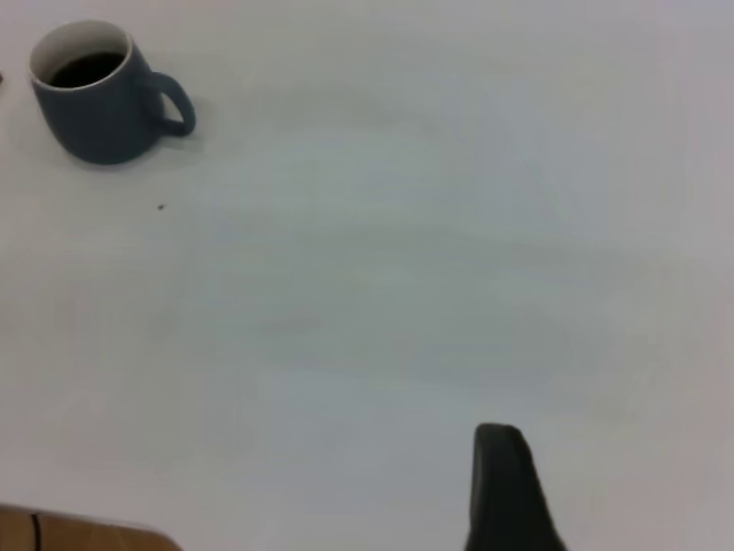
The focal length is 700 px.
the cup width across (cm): 9.0
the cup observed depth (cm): 53.8
